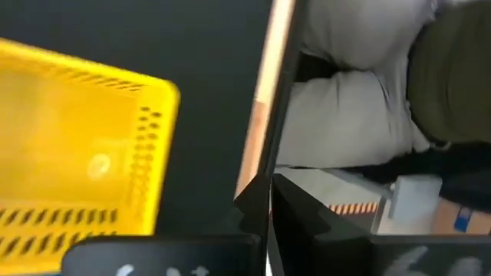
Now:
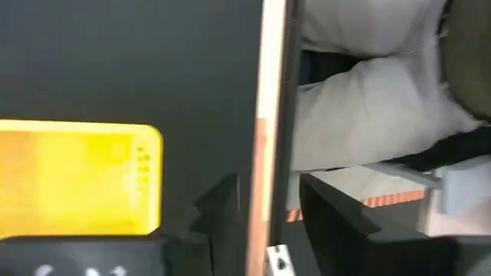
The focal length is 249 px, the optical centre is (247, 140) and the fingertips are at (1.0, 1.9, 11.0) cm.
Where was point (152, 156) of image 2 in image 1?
[164, 113]
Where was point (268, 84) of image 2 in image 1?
[268, 71]
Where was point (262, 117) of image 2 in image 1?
[260, 101]
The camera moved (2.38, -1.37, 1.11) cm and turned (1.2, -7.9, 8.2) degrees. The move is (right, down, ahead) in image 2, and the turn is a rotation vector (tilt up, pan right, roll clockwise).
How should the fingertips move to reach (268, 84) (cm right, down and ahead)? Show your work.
Same point in image 1: (268, 71)
Lens distortion: small
With the camera's turn undone = (268, 71) rotated by (-1.2, 7.9, -8.2) degrees = (293, 71)
Shift in x = 293 - 268 = 25 px
Pixels from centre = 293 - 247 = 46 px
Depth = (focal length * move right - pixels from centre * move ahead) / shift = (249 * 2.38 - 46 * 1.11) / 25 = (592.62 - 51.06) / 25 = 541.56 / 25 = 21.7 cm
Right of the camera = (x - centre x) * depth / focal length = (268 - 247) * 21.7 / 249 = 1.8 cm
Down from the camera = (y - centre y) * depth / focal length = (84 - 140) * 21.7 / 249 = -4.9 cm
Offset = (right, down, depth) - fingertips = (1.8, -4.9, 21.7) - (1.0, 1.9, 11.0) = (0.8, -6.8, 10.7) cm
Between the fingers? no
